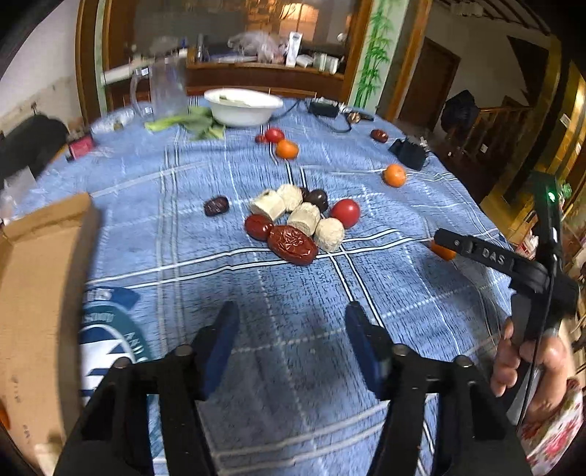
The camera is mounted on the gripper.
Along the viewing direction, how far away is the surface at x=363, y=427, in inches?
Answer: The camera is 4.4 inches from the surface at x=363, y=427.
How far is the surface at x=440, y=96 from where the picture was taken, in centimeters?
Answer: It's 304.1 centimeters away.
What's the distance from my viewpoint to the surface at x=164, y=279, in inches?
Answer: Close to 6.4 inches.
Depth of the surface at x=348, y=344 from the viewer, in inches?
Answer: About 6.1 inches.
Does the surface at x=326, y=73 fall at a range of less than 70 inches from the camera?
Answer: yes
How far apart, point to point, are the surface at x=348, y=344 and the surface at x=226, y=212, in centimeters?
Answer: They're about 16.8 centimeters apart.
